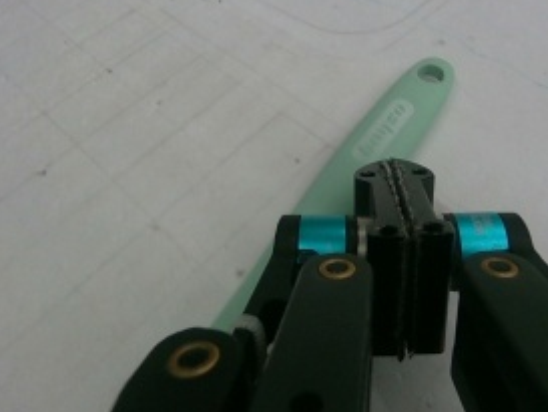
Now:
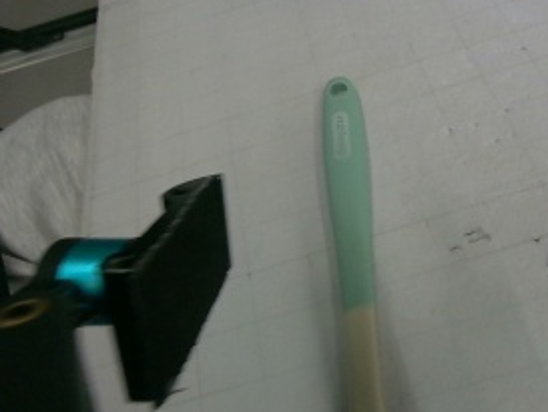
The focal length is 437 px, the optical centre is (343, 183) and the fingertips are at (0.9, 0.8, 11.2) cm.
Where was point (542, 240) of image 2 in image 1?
[50, 168]
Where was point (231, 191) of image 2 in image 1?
out of view
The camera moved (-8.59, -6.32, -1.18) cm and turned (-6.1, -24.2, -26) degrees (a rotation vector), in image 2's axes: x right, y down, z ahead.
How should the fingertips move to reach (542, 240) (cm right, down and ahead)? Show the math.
Match in image 1: (50, 168)
Lens distortion: small
Corrected for the turn = (50, 168) rotated by (6.1, 24.2, 26) degrees = (300, 55)
Shift in x = 300 - 542 = -242 px
Pixels from centre = 300 - 343 = -43 px
Depth = (focal length × move right - pixels from centre × move ahead) / shift = (437 × (-8.59) - (-43) × (-1.18)) / (-242) = (-3753.83 - 50.74) / (-242) = -3804.57 / (-242) = 15.7 cm
Right of the camera = (x - centre x) × depth / focal length = (542 - 343) × 15.7 / 437 = 7.1 cm
Down from the camera = (y - centre y) × depth / focal length = (240 - 183) × 15.7 / 437 = 2.0 cm
From the fingertips = (right, down, depth) - fingertips = (7.1, 2.0, 15.7) - (0.9, 0.8, 11.2) = (6.2, 1.2, 4.5) cm
If I closed now, would that point be between the fingertips? no
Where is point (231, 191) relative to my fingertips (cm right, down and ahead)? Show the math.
Match in image 1: out of view, so can't triangulate
Depth by eye ≈ 18.8 cm
Right of the camera = (x - centre x) × depth / focal length = (231 - 343) × 18.8 / 437 = -4.8 cm
Down from the camera = (y - centre y) × depth / focal length = (191 - 183) × 18.8 / 437 = 0.3 cm
From the fingertips = (right, down, depth) - fingertips = (-4.8, 0.3, 18.8) - (0.9, 0.8, 11.2) = (-5.7, -0.5, 7.6) cm
If I closed now, would that point be between the fingertips? no
